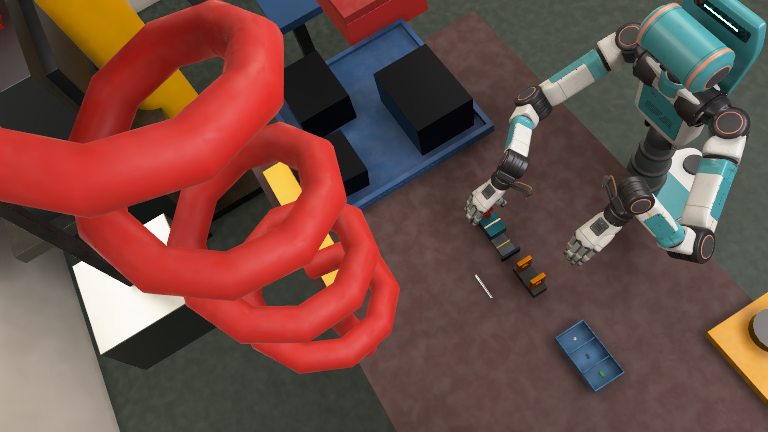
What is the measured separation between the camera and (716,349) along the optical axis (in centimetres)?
162.1

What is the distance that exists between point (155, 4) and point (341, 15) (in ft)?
7.707

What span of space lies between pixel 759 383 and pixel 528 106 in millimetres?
1013

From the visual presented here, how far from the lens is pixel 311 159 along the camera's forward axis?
2.520 feet

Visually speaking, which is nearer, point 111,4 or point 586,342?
point 586,342

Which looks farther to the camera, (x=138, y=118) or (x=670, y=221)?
(x=138, y=118)

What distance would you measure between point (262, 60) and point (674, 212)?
2.365 m

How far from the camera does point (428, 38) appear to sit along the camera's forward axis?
7.472ft

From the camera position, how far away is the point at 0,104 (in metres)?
1.879

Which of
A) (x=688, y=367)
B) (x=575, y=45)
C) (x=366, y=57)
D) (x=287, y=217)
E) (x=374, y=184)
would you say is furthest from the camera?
(x=575, y=45)

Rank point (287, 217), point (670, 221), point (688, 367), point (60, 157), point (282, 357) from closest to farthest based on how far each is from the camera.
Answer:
1. point (60, 157)
2. point (287, 217)
3. point (282, 357)
4. point (670, 221)
5. point (688, 367)

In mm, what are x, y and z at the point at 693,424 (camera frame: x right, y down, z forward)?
(840, 566, 1553)

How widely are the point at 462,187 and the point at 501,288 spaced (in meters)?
0.383

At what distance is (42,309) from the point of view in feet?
8.758

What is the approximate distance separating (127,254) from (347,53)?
1771mm

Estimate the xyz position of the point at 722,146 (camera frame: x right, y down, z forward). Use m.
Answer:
(0.922, -0.189, 1.557)

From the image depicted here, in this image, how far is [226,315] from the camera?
2.816 ft

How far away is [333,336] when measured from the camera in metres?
2.712

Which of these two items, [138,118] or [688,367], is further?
[138,118]

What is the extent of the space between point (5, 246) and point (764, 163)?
11.790ft

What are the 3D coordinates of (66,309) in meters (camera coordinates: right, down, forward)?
(-1.593, 0.469, 2.869)

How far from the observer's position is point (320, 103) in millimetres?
2029

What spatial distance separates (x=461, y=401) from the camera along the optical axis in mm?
1681
